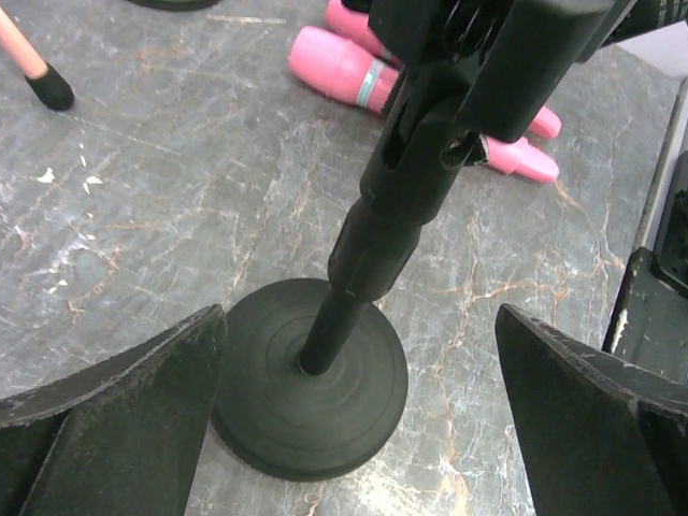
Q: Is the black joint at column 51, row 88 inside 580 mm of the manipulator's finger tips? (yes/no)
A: Yes
